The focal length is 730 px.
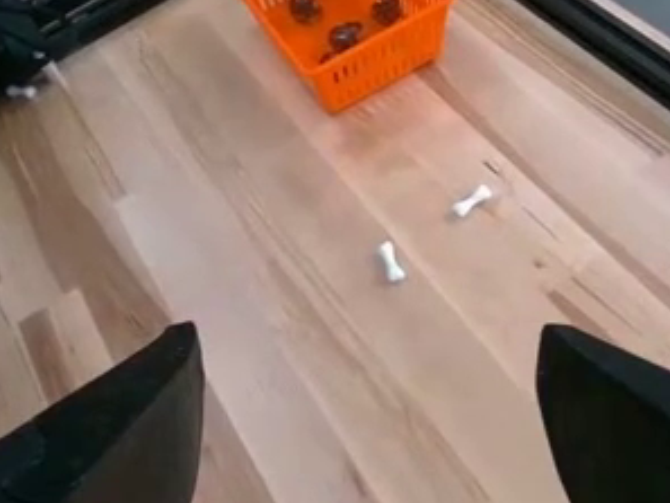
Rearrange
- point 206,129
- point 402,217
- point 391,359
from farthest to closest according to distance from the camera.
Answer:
point 206,129
point 402,217
point 391,359

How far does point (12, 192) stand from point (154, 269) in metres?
0.147

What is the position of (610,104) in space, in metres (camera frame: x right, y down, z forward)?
(0.172, -0.092, 0.459)

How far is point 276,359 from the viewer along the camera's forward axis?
412 mm

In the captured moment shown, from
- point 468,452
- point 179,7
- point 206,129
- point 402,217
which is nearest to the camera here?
point 468,452

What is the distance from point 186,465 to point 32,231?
45.3 cm

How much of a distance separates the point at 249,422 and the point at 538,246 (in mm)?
188

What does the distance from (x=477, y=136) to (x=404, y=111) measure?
5.3 centimetres

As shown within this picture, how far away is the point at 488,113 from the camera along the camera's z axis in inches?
18.68

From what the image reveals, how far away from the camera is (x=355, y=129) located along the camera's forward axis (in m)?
0.490

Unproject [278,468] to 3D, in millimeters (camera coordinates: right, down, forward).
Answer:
(-29, 112, 379)

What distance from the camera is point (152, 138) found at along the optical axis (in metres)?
0.524

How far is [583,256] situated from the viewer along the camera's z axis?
0.408m

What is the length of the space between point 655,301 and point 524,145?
125 mm

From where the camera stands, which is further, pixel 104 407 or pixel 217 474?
pixel 217 474

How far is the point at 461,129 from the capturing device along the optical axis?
47.2 cm

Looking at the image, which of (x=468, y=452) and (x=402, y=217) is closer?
(x=468, y=452)

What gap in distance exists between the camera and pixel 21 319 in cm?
46.1

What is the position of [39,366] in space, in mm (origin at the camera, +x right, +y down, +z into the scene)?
(-180, 70, 440)

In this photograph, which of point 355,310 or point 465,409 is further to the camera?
point 355,310

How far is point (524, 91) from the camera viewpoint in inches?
18.84

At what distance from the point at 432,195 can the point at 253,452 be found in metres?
0.185

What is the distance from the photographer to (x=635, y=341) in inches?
14.86
